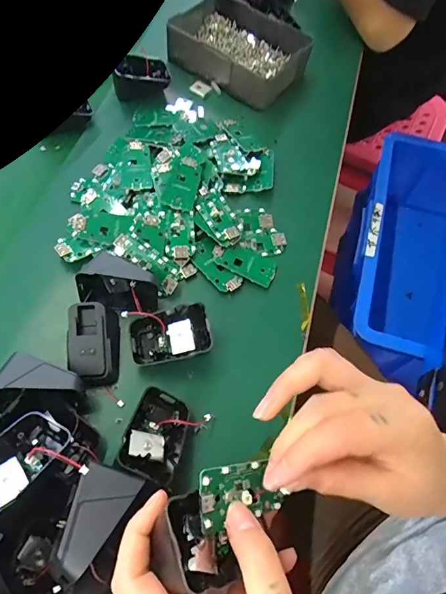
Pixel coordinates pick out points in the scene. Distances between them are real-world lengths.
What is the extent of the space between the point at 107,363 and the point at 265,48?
1.562ft

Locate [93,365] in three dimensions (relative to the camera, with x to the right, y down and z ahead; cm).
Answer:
(-10.5, 5.6, 32.6)

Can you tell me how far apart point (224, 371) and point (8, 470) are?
0.178 meters

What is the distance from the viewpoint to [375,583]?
13.99 inches

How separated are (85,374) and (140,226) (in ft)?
0.483

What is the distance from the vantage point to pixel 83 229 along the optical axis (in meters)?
0.384

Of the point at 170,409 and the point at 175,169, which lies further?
the point at 175,169

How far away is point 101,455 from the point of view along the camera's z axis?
31.6 cm

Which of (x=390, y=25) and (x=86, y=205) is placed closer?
(x=86, y=205)

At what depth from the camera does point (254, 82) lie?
0.499 metres

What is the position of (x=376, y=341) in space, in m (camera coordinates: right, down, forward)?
(0.191, 0.055, 0.510)

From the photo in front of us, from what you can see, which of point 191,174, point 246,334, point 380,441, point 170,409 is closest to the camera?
point 380,441

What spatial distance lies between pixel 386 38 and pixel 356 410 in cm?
58.6

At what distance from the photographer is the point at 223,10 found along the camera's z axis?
1.866 ft

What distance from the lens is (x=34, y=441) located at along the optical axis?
269mm

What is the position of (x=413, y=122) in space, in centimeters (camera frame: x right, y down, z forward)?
(41.9, -38.5, 91.6)

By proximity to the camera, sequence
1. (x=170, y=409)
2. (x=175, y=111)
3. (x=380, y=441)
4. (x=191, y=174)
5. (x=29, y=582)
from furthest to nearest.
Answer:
1. (x=175, y=111)
2. (x=191, y=174)
3. (x=170, y=409)
4. (x=29, y=582)
5. (x=380, y=441)

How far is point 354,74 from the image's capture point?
0.571m

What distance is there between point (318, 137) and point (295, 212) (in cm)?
11.9

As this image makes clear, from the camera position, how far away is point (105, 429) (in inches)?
12.80

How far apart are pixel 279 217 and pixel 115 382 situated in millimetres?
238

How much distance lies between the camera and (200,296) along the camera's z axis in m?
0.388

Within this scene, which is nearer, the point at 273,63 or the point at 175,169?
the point at 175,169
